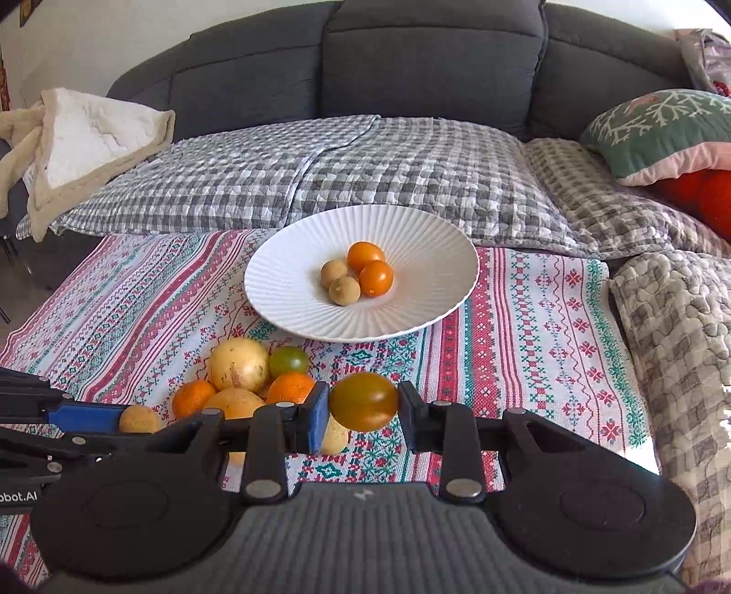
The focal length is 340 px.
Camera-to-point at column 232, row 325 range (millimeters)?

297 millimetres

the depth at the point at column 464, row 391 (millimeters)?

219 millimetres

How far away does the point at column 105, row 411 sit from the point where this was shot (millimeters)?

145 millimetres

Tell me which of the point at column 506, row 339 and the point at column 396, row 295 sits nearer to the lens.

The point at column 506, row 339

